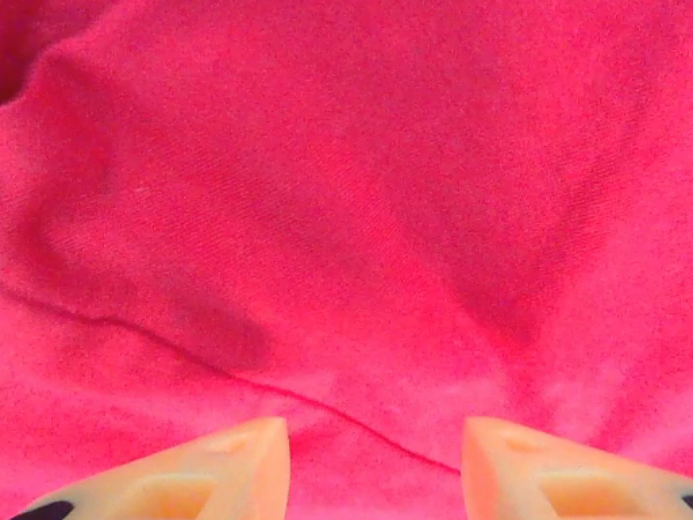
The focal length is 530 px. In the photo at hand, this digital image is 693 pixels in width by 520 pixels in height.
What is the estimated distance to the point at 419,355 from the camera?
10.9 cm

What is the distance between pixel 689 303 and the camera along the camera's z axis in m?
0.106

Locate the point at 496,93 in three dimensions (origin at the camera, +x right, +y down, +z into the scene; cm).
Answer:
(2.6, -2.8, 8.8)

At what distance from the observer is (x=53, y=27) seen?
0.085 metres

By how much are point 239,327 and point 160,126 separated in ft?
0.131

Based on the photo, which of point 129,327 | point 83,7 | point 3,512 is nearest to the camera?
point 83,7

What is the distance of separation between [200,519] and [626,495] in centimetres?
5.2

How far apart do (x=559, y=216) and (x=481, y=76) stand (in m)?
0.030

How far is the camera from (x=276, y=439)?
8.4 cm

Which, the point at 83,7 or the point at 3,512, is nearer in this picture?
the point at 83,7

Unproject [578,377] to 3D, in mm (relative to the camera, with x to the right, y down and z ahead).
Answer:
(50, 25, 112)

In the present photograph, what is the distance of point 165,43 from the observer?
0.086 metres

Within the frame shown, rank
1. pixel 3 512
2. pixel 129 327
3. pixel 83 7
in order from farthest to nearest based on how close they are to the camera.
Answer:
pixel 3 512
pixel 129 327
pixel 83 7

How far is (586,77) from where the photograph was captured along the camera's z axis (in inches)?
3.43

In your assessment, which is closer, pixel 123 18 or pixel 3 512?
pixel 123 18

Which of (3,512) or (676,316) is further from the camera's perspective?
(3,512)

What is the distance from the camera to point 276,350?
107 millimetres

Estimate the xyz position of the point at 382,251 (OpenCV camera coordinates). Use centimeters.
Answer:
(0.7, -0.2, 10.0)

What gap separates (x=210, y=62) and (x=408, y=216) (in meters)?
0.043

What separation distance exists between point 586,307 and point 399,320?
3.8cm

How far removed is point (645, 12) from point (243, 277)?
83 mm

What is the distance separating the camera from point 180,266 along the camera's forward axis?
0.327ft

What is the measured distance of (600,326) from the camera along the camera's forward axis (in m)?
0.107
